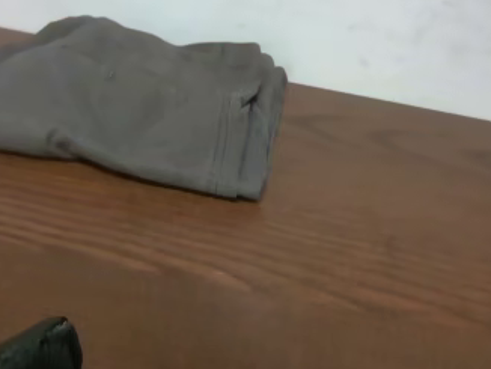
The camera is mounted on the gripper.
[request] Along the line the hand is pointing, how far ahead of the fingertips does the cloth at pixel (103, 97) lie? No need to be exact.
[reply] ~13 in.
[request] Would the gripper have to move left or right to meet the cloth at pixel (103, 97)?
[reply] Left.
